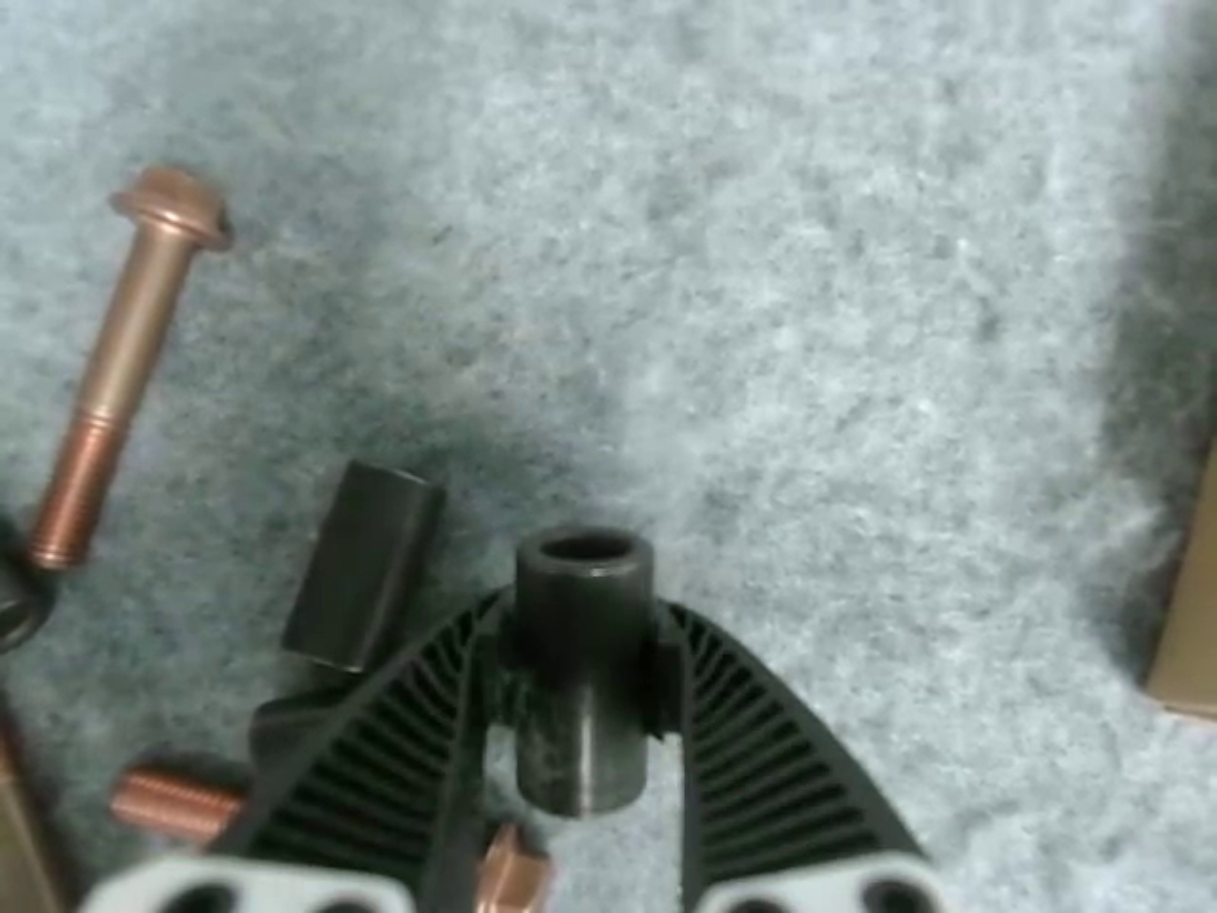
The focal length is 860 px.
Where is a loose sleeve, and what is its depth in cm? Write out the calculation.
Position in the image: (362, 569)
Opposite edges: (330, 667), (401, 470)
Apparent span = √((401 - 330)² + (667 - 470)²) = 209 px
Actual span ≈ 3.3 cm
Distance from the camera = focal length × actual span / apparent span = 860 × 3.3 / 209 = 13.6 cm
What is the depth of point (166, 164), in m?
0.168
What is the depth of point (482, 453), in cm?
15.5
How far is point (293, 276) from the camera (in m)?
0.162
